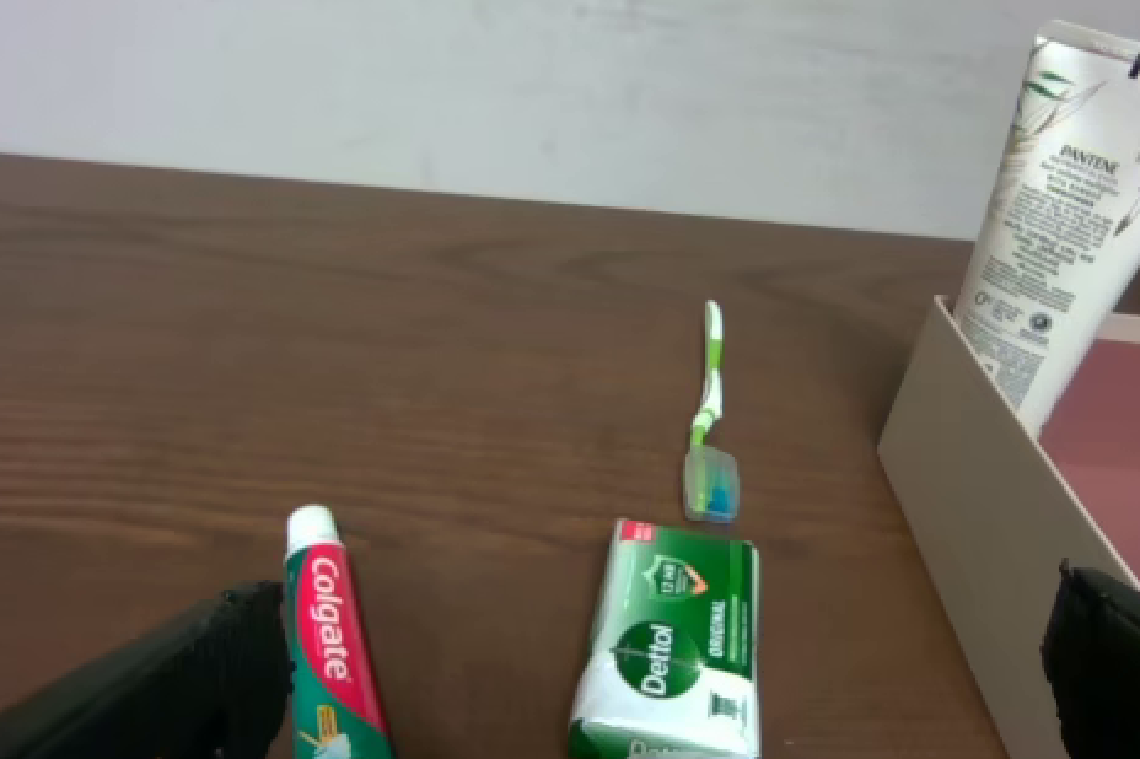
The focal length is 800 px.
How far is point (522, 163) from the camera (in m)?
0.598
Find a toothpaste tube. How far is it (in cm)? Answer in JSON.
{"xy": [337, 713], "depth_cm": 23.4}
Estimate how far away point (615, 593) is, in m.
0.271
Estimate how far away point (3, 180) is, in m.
0.529
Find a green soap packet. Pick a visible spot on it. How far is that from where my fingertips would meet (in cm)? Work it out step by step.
Where the fingertips would meet: at (646, 617), depth ≈ 9.5 cm
Green soap packet: at (664, 718), depth ≈ 23.7 cm
Ahead = object depth − fingertip depth = 23.7 − 9.5 = 14.2 cm
Right of the fingertips ≈ 0.4 cm
Down from the fingertips ≈ 8.0 cm
Total distance = √(ahead² + right² + down²) = √(14.2² + 0.4² + 8.0²) = 16.3 cm
